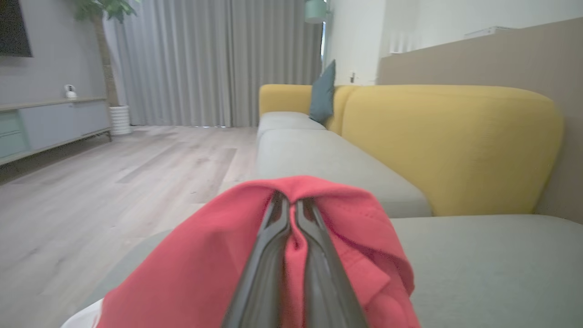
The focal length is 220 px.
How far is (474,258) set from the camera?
0.376 metres

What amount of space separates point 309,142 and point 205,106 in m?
2.946

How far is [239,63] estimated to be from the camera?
11.259 ft

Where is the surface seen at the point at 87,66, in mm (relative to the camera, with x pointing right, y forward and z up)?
(-2472, 2559, 1299)

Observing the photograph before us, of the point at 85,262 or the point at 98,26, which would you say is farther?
the point at 98,26

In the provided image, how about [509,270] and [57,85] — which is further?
[57,85]

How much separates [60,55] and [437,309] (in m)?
3.541

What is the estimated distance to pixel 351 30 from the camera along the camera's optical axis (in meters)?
2.313

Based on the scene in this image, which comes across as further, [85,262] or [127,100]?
[127,100]

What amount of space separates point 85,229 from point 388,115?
1.542 meters

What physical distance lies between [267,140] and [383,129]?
635mm

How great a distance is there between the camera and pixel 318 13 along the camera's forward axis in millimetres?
2985

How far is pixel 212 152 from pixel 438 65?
197.4 cm

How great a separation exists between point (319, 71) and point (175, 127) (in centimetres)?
247.3

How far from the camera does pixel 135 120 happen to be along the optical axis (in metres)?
3.532

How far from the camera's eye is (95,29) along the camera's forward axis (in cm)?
248.8

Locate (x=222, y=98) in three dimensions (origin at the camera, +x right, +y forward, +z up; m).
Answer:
(-1.111, 3.536, 1.213)

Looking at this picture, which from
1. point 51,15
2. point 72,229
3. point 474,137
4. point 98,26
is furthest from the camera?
point 98,26

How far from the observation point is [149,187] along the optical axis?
1486 millimetres

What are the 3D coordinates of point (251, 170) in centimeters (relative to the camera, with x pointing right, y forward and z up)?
(-33.7, 185.6, 3.3)

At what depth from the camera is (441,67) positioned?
3.733 ft

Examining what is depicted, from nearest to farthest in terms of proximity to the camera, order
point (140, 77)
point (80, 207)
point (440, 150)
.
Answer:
point (440, 150)
point (80, 207)
point (140, 77)

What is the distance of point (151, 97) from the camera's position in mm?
3451
